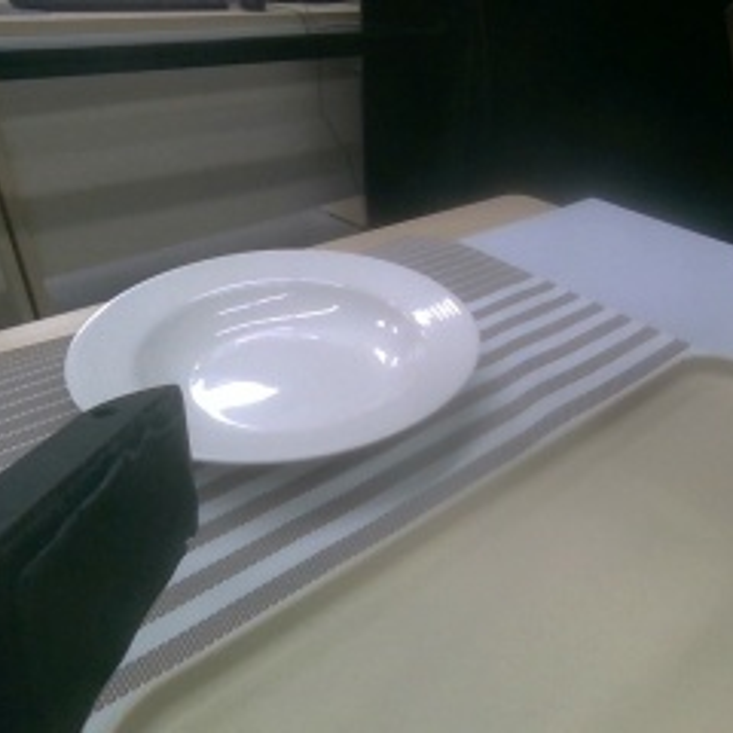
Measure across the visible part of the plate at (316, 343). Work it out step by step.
True span ≈ 20.5 cm
Opposite edges: (68, 357), (474, 357)
Span in pixels = 474 - 68 = 406 px
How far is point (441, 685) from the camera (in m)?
0.227
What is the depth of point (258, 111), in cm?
157.6
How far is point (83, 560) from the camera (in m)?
0.066
